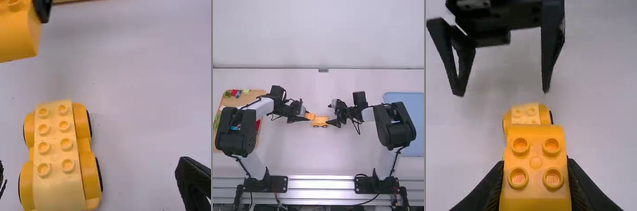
Estimate the sideways and vertical offset of the held block at pixel column 10, row 29 from the gripper's line of sight. Answer in centimetres. Leave out the unit. Count left and up as positive.
[4.6, 6.5]
Give the depth of the held block at pixel column 10, row 29 relative to the camera. Answer in centimetres. Leave out the unit.
10.3
